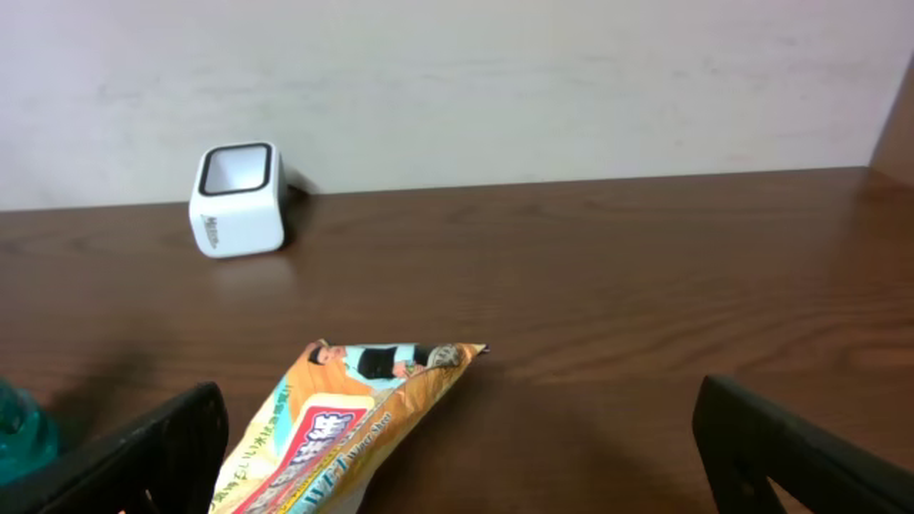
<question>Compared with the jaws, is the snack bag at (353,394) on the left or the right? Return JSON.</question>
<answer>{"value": "left"}</answer>
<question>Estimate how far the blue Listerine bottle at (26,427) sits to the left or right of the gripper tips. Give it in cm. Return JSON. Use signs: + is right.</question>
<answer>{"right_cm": -24.1}</answer>
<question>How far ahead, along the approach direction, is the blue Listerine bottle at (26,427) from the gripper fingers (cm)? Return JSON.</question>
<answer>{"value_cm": 12.2}</answer>
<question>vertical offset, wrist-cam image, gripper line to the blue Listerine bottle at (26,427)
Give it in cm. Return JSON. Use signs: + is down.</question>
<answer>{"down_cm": 12.5}</answer>
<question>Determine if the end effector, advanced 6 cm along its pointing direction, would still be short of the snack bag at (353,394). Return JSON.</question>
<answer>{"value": true}</answer>
